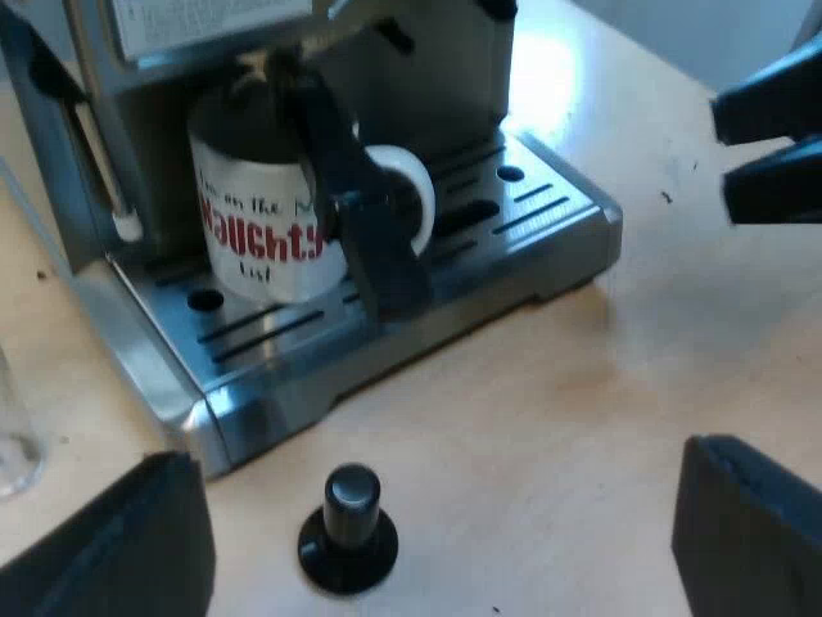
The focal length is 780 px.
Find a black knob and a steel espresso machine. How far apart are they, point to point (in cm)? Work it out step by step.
Black knob: pixel (347, 545), depth ≈ 36.7 cm
Steel espresso machine: pixel (233, 373), depth ≈ 39.3 cm
Gap across the image ≈ 9.9 cm
Depth gap = 39.3 − 36.7 = 2.6 cm
Distance = √(gap across the image² + depth gap²) = √(9.9² + 2.6²) = 10.2 cm
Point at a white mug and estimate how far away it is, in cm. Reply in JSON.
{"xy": [270, 253], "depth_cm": 39.4}
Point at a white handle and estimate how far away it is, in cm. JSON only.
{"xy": [392, 157], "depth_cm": 38.1}
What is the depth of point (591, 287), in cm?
54.0
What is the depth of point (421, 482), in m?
0.42
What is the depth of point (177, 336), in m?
0.40
